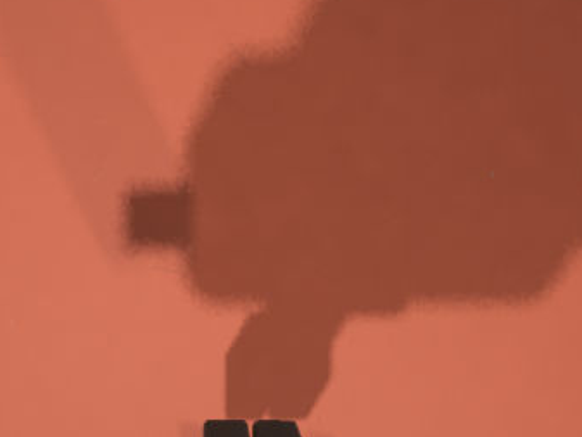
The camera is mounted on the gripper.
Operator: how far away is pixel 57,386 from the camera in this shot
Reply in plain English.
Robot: The depth at pixel 57,386 is 17.3 cm.
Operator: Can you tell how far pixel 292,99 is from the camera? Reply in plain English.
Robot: The range from the camera to pixel 292,99 is 17.8 cm.
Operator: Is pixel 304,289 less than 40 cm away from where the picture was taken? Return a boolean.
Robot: true
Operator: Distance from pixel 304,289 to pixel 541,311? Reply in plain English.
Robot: The straight-line distance between pixel 541,311 and pixel 304,289 is 6.5 cm.
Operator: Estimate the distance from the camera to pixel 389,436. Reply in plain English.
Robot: The depth at pixel 389,436 is 18.7 cm.
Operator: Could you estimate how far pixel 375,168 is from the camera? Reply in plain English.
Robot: From the lens, pixel 375,168 is about 18.2 cm away.
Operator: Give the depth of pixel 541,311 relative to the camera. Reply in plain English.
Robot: Pixel 541,311 sits 19.1 cm from the camera.
